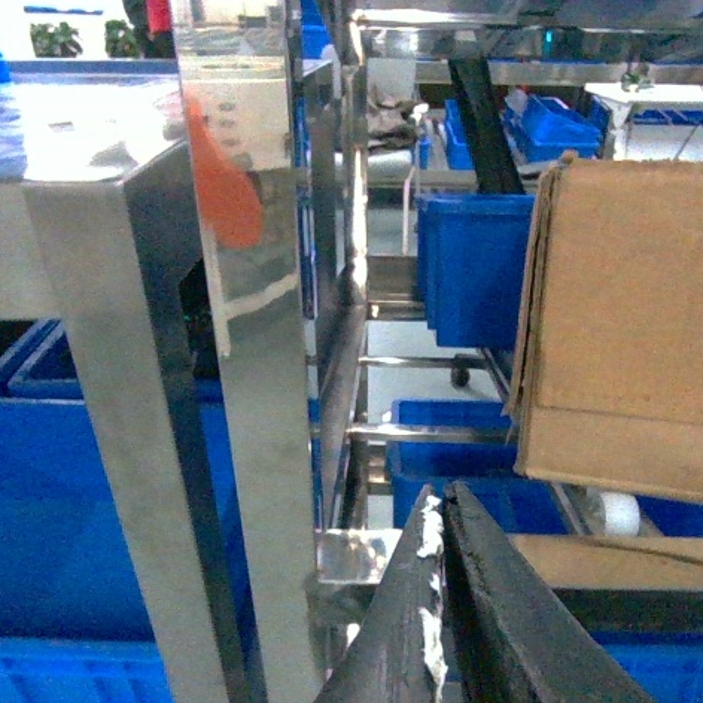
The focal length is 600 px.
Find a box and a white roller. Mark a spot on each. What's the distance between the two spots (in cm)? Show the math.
Box: pixel (702, 329), depth ≈ 34.1 cm
White roller: pixel (615, 514), depth ≈ 37.4 cm
Gap in the image plane ≈ 11.9 cm
Depth gap = 37.4 - 34.1 = 3.3 cm
Straight-line distance = √(gap in the image plane² + depth gap²) = √(11.9² + 3.3²) = 12.3 cm
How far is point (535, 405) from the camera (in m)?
0.383
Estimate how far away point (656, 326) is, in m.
0.346
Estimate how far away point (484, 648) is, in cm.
7.9
